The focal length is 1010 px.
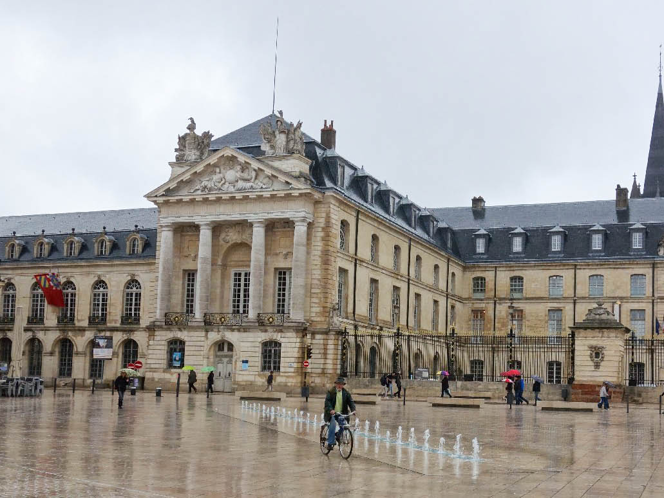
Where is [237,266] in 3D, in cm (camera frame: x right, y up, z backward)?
(-472, -87, -5102)

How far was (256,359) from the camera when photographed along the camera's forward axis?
1867 inches

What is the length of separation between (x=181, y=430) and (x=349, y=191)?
30.7 m

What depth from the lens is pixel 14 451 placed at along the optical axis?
16165 millimetres

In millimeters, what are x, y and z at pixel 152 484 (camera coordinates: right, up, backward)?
(-2202, -2903, -12646)

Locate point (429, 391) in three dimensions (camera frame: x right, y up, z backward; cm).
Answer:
(397, -579, -4075)

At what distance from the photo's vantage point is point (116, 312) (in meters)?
59.0

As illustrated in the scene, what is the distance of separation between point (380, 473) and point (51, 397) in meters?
27.1

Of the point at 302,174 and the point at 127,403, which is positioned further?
the point at 302,174

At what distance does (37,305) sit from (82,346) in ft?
15.0

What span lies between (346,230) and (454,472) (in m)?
36.3

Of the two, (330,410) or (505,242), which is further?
(505,242)

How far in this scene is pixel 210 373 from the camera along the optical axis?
45.1 metres

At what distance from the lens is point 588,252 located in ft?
200

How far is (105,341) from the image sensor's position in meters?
50.7

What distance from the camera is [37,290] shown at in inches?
2416

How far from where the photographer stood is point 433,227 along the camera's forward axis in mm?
63318

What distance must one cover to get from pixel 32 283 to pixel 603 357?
3945 cm

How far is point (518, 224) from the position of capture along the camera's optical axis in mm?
65316

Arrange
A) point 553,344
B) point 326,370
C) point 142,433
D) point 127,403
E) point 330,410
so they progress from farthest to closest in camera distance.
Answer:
1. point 553,344
2. point 326,370
3. point 127,403
4. point 142,433
5. point 330,410

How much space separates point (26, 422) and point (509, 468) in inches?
499

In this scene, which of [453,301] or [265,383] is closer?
[265,383]

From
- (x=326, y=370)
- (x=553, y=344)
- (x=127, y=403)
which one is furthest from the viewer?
(x=553, y=344)
